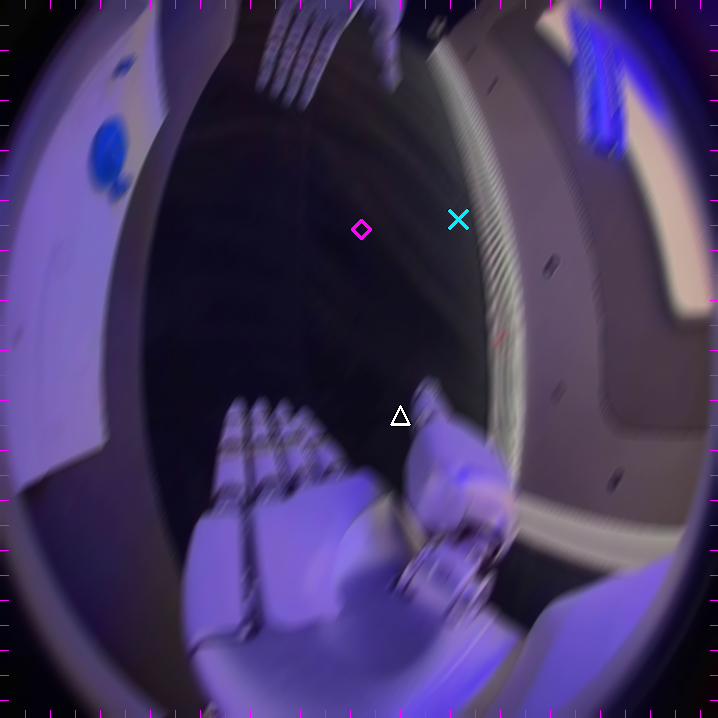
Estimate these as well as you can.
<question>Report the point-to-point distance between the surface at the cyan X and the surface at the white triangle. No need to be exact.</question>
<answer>roughly 117cm</answer>
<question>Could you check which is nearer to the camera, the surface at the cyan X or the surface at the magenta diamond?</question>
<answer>the surface at the magenta diamond</answer>
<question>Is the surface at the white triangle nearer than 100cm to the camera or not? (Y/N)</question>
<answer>Y</answer>
